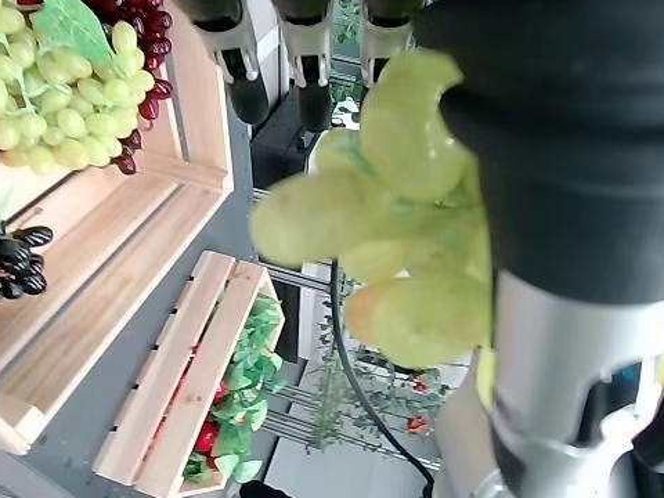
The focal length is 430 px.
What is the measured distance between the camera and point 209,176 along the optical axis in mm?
512

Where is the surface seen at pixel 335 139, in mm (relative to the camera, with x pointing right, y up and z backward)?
(1, 29, -113)

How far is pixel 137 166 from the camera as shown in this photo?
20.10 inches

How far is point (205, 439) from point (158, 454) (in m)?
0.14

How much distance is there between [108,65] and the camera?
0.34 meters

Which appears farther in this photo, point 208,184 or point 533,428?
point 208,184

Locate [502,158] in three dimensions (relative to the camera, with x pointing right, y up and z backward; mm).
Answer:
(22, 12, -56)

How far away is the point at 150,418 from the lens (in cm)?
61.5

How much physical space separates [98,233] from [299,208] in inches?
15.39

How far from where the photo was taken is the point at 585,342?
62 mm

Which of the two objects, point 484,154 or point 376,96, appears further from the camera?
point 376,96

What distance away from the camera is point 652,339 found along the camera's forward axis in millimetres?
61

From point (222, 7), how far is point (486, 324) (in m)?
0.10

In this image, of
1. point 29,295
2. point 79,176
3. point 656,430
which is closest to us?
point 656,430

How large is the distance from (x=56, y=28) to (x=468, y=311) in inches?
12.99

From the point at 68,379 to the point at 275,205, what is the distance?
0.882 ft

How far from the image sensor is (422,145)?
0.316ft

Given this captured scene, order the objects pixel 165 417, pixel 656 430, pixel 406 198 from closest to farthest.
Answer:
pixel 406 198 → pixel 656 430 → pixel 165 417

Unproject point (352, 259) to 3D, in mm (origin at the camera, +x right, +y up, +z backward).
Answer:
(5, -3, -111)

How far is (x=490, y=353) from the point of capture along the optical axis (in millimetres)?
102

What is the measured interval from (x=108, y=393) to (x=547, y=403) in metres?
0.63

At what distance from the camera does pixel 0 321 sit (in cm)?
32.9

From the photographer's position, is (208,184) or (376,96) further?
(208,184)
